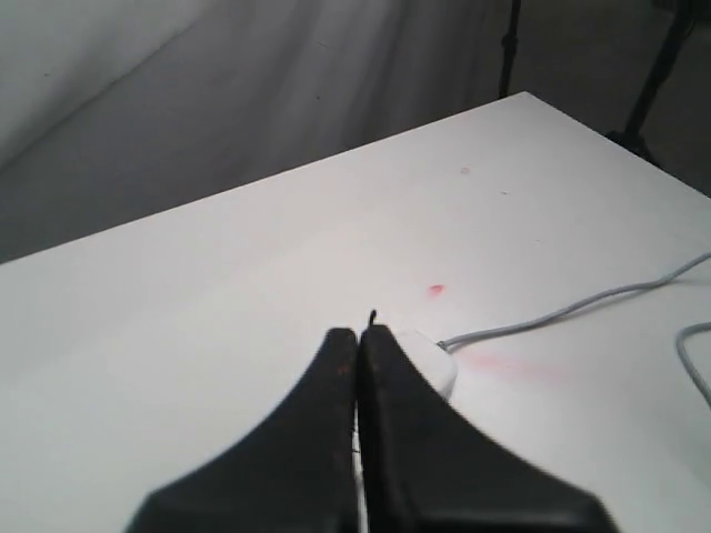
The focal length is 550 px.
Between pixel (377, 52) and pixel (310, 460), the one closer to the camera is pixel (310, 460).
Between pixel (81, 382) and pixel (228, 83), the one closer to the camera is pixel (81, 382).
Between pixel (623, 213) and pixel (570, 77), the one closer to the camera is pixel (623, 213).
